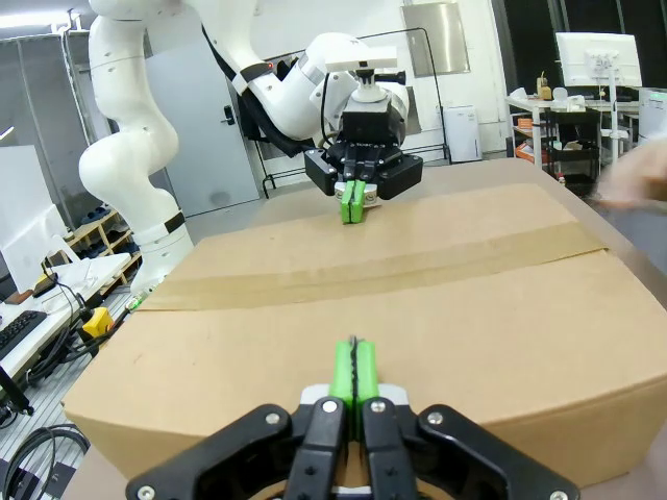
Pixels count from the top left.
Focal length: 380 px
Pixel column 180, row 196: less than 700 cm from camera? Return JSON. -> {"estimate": true}
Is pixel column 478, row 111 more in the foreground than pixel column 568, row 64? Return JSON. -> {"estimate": false}
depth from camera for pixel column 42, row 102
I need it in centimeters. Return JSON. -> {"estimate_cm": 229}
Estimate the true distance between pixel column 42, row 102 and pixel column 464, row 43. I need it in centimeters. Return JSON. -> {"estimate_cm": 411}
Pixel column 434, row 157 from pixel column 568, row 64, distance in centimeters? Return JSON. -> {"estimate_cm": 195}
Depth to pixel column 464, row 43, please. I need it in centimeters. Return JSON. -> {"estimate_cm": 329}
